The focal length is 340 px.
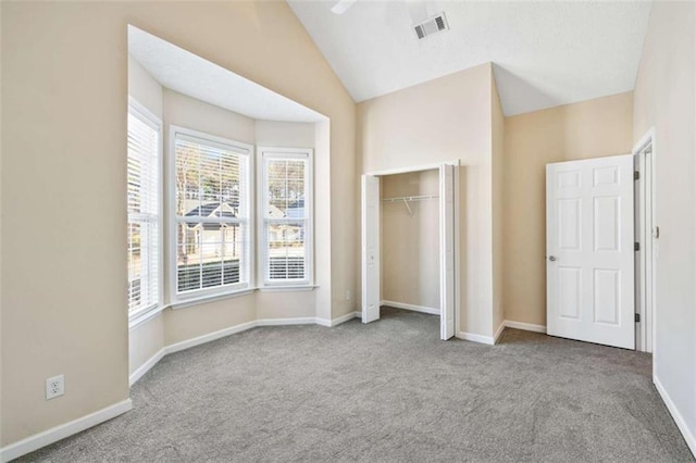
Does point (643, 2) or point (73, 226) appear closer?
point (73, 226)

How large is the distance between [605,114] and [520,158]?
0.93m

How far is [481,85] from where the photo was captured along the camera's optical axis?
379 cm

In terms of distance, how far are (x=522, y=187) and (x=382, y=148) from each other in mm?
1829

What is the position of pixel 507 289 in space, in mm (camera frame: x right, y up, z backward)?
(2035, -743, -4387)

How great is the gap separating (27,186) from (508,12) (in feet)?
13.0

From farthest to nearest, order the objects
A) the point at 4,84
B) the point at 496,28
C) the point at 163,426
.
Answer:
1. the point at 496,28
2. the point at 163,426
3. the point at 4,84

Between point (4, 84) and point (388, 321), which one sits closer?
point (4, 84)

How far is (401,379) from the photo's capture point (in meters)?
2.86

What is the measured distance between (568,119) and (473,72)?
126cm

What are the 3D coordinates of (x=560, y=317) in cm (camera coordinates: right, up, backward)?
(244, -99, -394)

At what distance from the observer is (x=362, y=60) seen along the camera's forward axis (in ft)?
13.7

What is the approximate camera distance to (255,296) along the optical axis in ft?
14.4

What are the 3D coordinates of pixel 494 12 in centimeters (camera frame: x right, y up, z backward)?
(138, 206, -323)

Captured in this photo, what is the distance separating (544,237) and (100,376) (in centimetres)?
450

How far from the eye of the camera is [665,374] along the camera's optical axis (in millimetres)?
2498

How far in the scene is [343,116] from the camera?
4.62m

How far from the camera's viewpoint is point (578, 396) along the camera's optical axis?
257cm

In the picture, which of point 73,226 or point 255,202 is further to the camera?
point 255,202

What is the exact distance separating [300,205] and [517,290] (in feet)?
9.72

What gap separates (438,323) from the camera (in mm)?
4504

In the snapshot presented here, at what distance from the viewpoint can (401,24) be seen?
11.8 ft

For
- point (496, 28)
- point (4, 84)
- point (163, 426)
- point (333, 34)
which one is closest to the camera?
point (4, 84)
